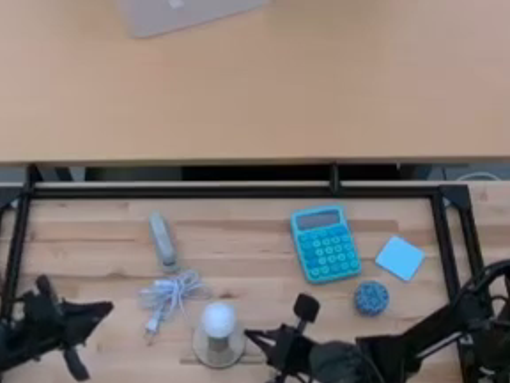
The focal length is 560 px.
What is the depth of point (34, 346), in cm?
84.4
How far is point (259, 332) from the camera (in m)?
0.951
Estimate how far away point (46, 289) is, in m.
0.885
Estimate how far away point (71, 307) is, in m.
0.879
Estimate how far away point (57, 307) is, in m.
0.893
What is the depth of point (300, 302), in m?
0.915
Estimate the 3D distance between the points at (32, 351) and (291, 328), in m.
0.406
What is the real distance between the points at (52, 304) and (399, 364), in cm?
53.5
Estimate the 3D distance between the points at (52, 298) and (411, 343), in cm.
55.4
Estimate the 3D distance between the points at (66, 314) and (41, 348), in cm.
6.4
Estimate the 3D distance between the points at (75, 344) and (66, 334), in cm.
2.4
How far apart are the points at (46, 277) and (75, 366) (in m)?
0.162
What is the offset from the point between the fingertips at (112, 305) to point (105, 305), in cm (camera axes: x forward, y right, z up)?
-0.8, -1.0, 0.0
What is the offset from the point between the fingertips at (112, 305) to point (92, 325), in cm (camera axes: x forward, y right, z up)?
-0.7, -3.0, -3.0
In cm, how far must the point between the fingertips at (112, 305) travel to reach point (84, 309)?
4.5
